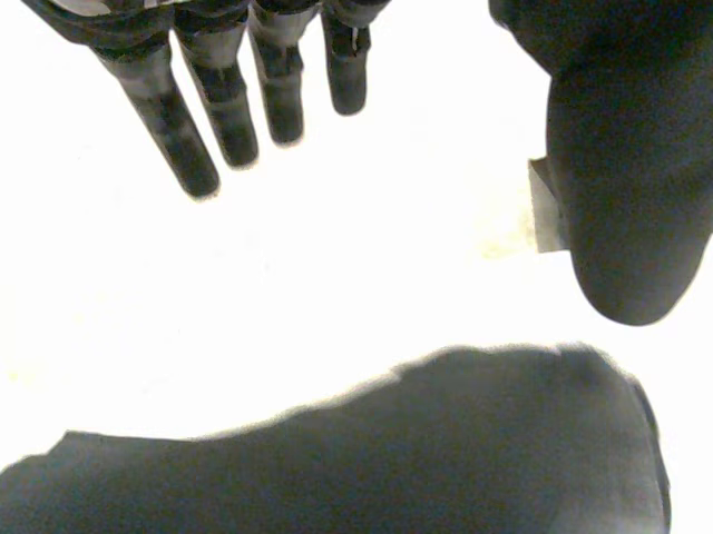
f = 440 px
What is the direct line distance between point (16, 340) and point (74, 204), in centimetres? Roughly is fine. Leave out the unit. 19
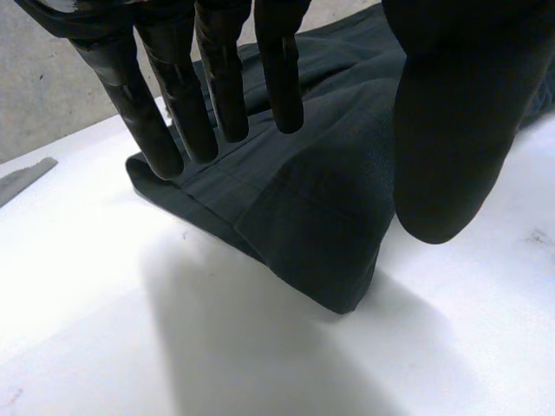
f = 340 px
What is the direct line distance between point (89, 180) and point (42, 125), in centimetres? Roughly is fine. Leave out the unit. 33
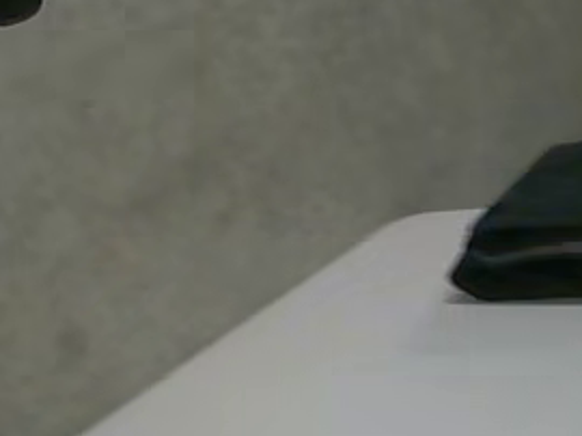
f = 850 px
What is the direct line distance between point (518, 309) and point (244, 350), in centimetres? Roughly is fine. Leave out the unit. 26
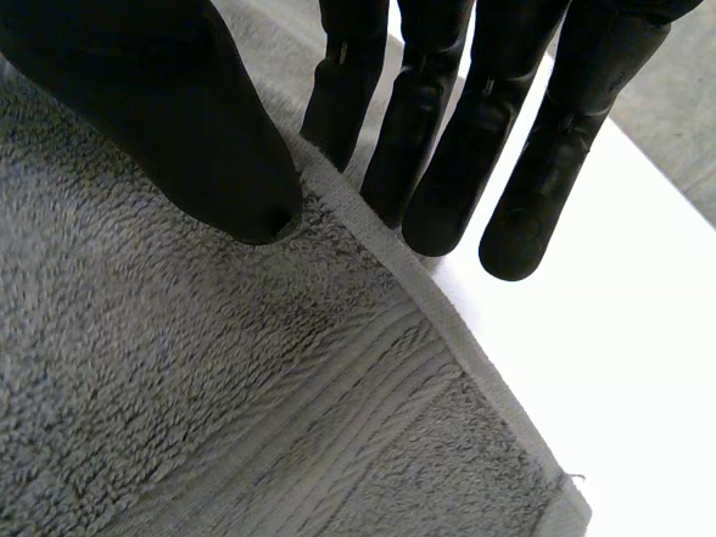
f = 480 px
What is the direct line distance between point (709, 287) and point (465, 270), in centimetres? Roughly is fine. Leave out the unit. 27
